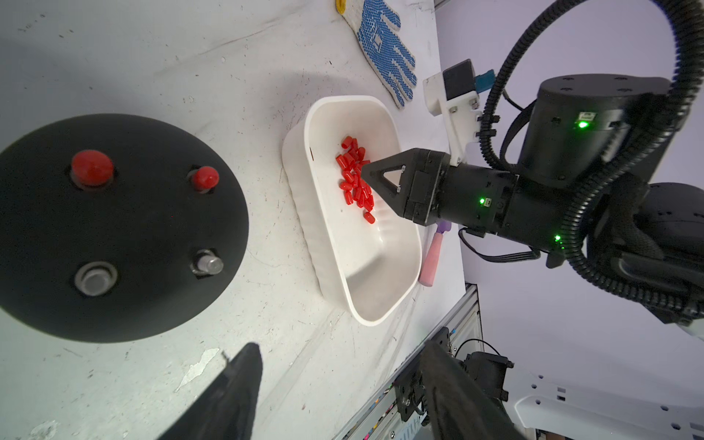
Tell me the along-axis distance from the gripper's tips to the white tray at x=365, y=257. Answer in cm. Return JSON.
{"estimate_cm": 24.8}
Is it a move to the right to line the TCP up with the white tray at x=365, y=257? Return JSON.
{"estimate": true}
